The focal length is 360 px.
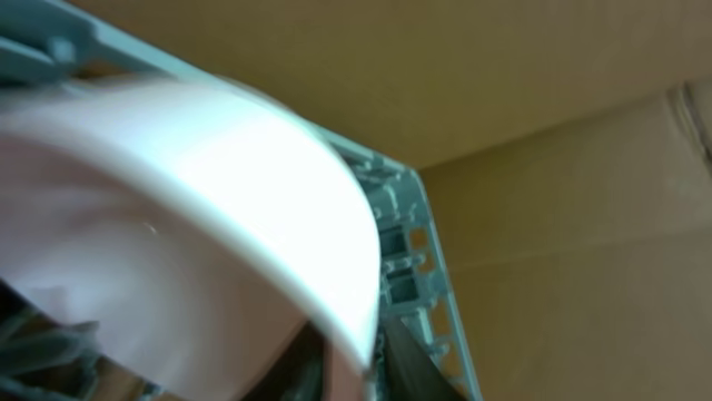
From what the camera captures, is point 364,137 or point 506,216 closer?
point 364,137

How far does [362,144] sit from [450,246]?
283mm

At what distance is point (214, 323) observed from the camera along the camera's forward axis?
0.14 metres

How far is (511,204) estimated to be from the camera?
0.59m

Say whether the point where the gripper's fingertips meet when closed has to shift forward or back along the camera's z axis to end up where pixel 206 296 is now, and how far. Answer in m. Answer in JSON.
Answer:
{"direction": "forward", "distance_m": 0.051}

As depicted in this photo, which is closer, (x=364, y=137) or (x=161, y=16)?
(x=161, y=16)

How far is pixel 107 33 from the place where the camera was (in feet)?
0.46

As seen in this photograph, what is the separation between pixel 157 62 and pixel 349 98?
0.657ft

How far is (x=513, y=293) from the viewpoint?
1.894 ft

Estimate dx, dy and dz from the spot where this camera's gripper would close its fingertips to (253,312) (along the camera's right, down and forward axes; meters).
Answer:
(-0.039, 0.010, 0.048)

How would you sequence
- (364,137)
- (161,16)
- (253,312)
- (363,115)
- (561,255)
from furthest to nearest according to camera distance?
(561,255), (364,137), (363,115), (161,16), (253,312)

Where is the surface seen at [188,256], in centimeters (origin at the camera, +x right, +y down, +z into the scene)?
(-6.6, 2.3, 14.4)

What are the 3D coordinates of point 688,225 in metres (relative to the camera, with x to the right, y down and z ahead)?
(0.459, 0.036, 0.489)

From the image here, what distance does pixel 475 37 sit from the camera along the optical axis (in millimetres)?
287

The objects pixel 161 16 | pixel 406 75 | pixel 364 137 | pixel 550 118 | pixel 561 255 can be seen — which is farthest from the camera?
pixel 561 255

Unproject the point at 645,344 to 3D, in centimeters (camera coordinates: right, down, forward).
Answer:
(40.5, 20.1, 49.4)

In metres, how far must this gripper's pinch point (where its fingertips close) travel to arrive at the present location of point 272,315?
0.06

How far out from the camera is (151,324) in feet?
0.46

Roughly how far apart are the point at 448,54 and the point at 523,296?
1.410 ft

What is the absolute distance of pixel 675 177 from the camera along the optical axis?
19.62 inches

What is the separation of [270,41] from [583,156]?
0.51 meters

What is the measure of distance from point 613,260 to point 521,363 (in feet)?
0.68

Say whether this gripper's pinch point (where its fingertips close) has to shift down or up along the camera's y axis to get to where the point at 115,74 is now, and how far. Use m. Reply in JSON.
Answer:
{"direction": "up", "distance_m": 0.088}

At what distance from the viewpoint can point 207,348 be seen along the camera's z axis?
0.14 meters

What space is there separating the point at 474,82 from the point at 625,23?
5.25 inches

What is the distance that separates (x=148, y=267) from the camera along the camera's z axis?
0.457 ft

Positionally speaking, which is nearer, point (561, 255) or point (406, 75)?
point (406, 75)
